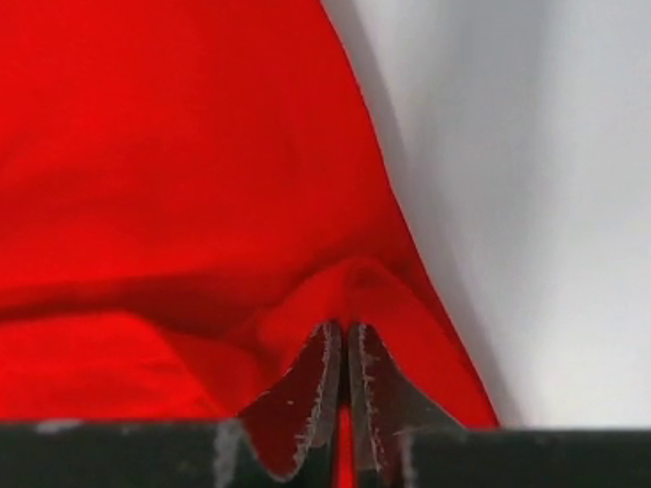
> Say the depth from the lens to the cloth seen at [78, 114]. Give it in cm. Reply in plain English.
Measured from the camera, the cloth seen at [78, 114] is 18.4 centimetres away.
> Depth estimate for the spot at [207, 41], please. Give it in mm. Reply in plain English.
The camera is separated from the spot at [207, 41] by 172 millimetres.
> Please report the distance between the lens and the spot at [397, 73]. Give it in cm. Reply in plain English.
The depth of the spot at [397, 73] is 16.1 centimetres.
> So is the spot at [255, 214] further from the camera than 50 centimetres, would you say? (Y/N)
N
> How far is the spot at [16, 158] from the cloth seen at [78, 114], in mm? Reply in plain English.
Taking depth into account, the spot at [16, 158] and the cloth seen at [78, 114] are 25 millimetres apart.
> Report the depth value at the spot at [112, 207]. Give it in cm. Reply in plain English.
The distance between the lens and the spot at [112, 207] is 19.4 centimetres.
